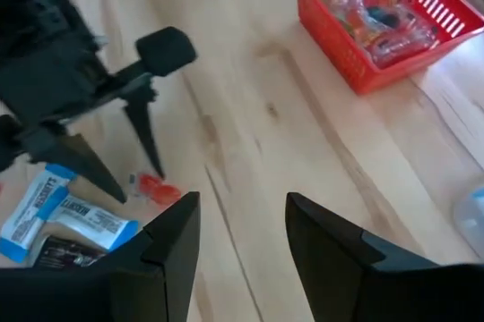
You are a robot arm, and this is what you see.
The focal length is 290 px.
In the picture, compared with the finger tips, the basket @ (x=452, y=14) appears higher.
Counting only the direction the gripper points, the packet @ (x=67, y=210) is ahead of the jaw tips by 13.2cm.
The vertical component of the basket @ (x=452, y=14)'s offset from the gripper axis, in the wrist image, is 8.6cm up.
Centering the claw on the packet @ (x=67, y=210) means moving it 14.9cm to the left and 8.0cm down.
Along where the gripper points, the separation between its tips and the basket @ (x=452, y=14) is 20.2cm.
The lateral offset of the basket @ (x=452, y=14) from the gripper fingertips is 20.1cm to the right.
